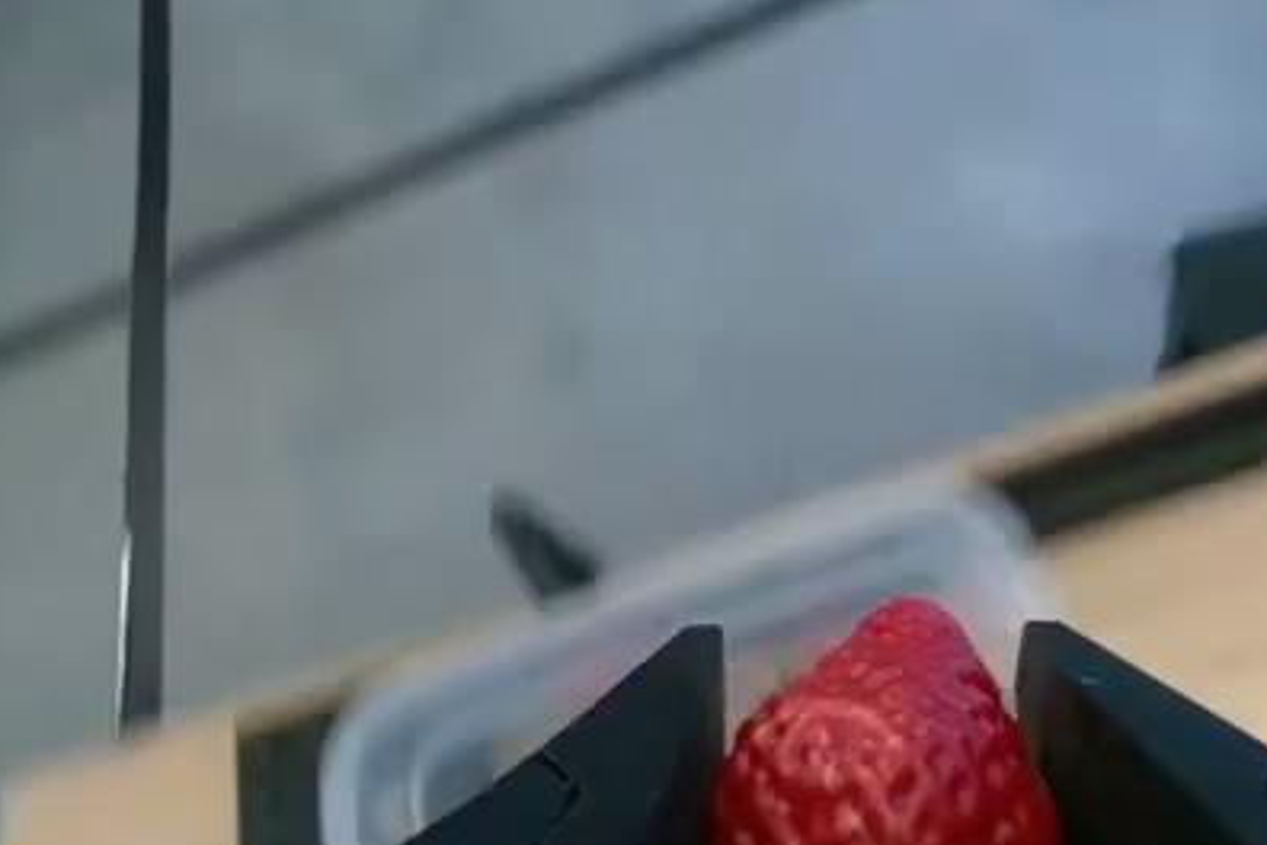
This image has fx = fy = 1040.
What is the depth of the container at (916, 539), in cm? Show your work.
Actual size ≈ 18.4 cm
Opposite edges: (325, 758), (1026, 559)
Apparent size = √((1026 - 325)² + (758 - 559)²) = 729 px
Depth = focal length · actual size / apparent size = 1040 · 18.4 / 729 = 26.2 cm
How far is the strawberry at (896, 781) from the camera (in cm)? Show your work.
Actual size ≈ 2.6 cm
Opposite edges: (719, 786), (1038, 778)
Apparent size = √((1038 - 719)² + (786 - 778)²) = 319 px
Depth = focal length · actual size / apparent size = 1040 · 2.6 / 319 = 8.5 cm
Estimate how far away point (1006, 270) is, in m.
1.335
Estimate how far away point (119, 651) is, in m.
1.428
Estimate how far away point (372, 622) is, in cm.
134.0
